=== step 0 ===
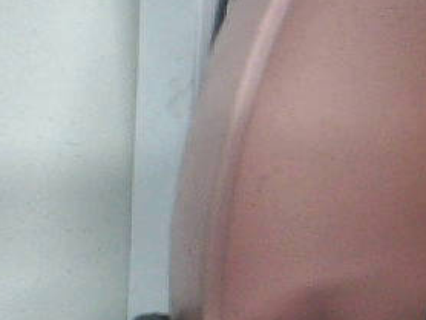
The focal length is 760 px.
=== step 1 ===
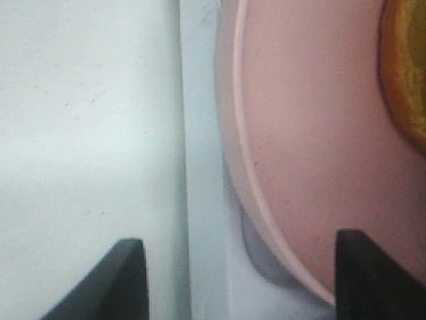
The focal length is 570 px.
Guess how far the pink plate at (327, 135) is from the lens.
22.4 centimeters

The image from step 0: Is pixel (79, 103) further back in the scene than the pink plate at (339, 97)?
yes

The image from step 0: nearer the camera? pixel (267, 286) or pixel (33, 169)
pixel (267, 286)

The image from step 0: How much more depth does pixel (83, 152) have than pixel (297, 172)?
4.1 centimeters

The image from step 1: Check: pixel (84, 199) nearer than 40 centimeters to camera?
yes

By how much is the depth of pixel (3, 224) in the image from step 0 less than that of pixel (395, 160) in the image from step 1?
6.6 centimeters

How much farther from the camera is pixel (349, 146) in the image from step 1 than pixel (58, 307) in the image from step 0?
4.2 centimeters

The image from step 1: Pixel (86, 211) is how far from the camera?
23.0 centimeters

